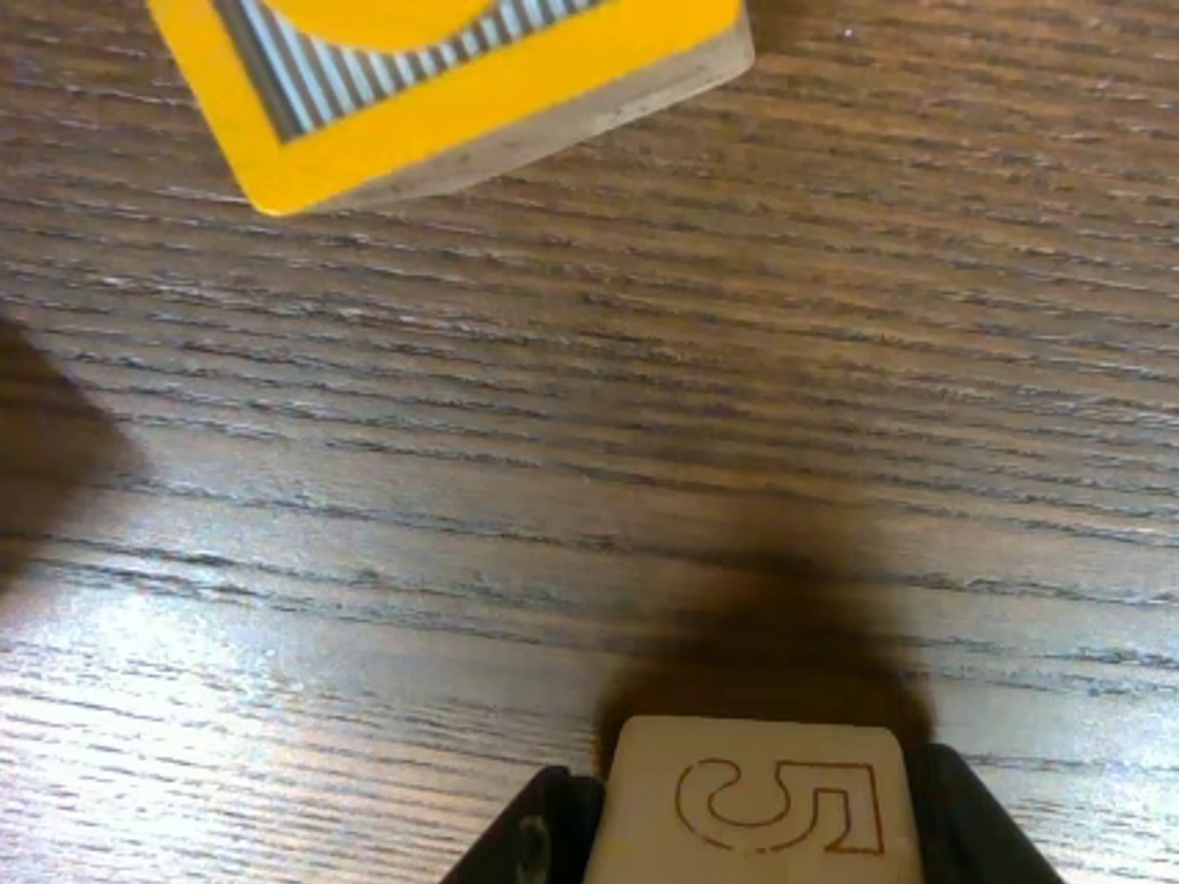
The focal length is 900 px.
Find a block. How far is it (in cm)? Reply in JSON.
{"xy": [756, 868], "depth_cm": 7.7}
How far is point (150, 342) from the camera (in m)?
0.09
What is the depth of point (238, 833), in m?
0.11
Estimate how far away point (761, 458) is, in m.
0.09
